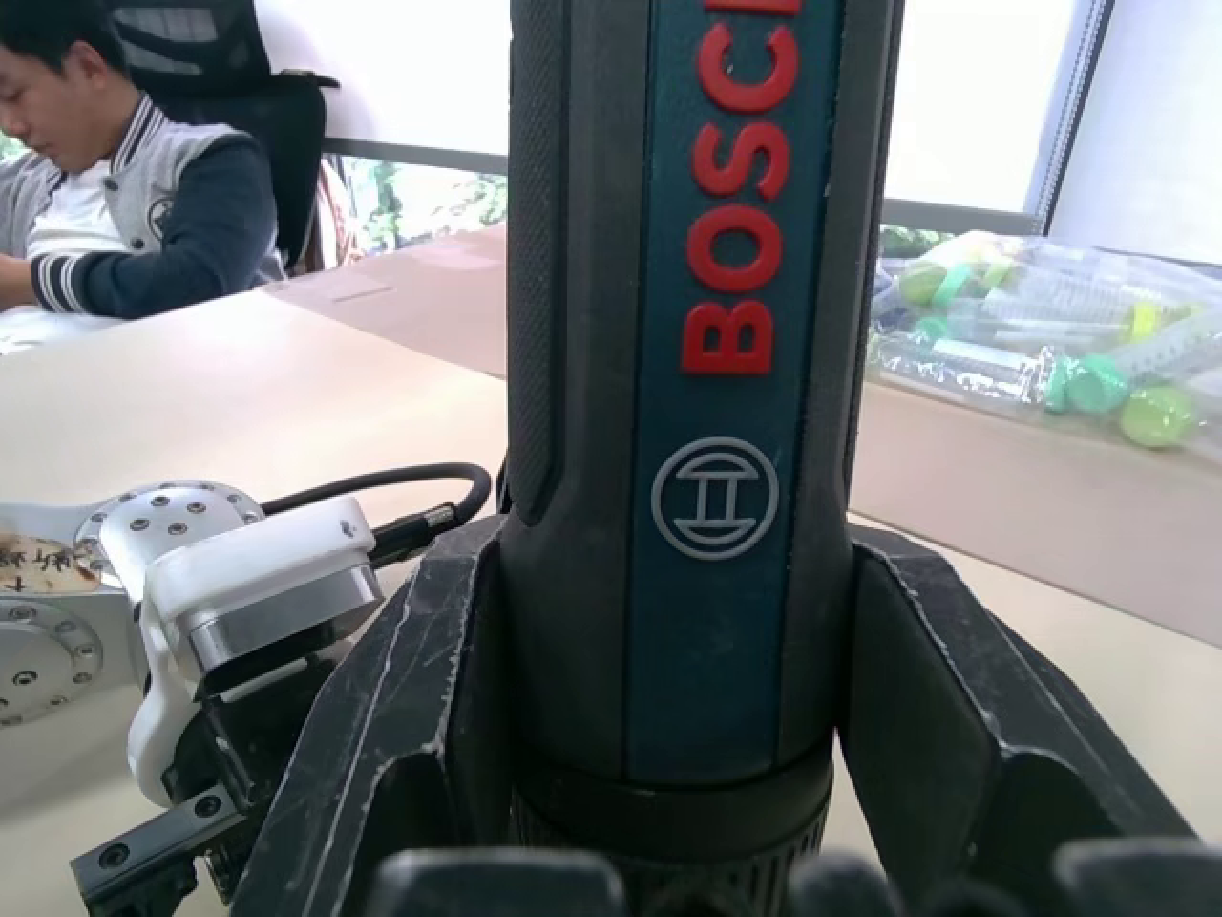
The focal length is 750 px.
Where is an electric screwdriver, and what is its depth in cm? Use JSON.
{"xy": [697, 144], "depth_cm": 6.1}
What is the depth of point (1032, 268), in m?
0.530
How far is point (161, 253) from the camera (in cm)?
107.7
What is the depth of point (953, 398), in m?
0.464
